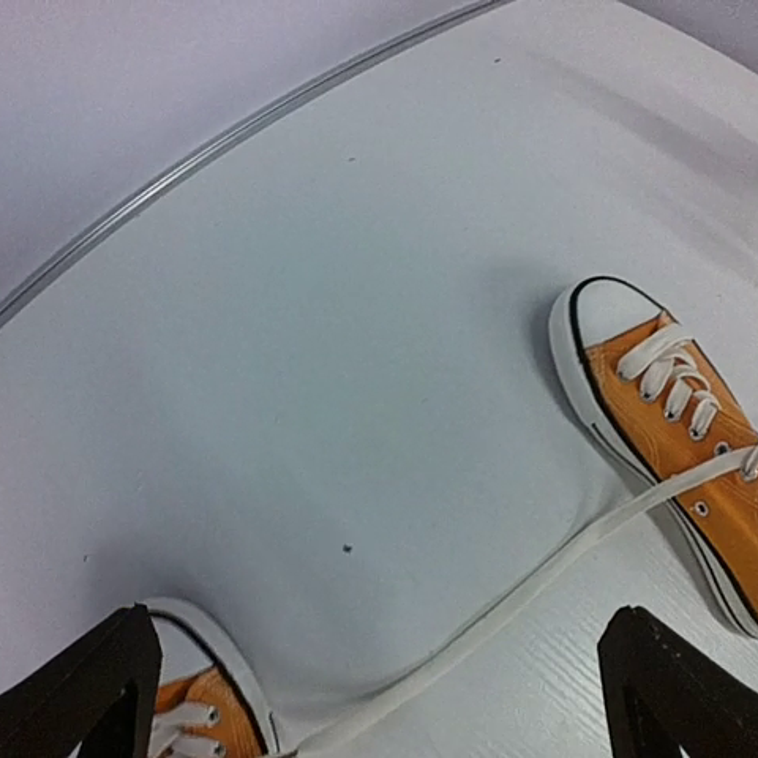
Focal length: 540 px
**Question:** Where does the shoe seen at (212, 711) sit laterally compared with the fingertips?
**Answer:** 8.2 centimeters to the left

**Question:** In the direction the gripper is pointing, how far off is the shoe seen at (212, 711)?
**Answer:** 5.7 centimeters

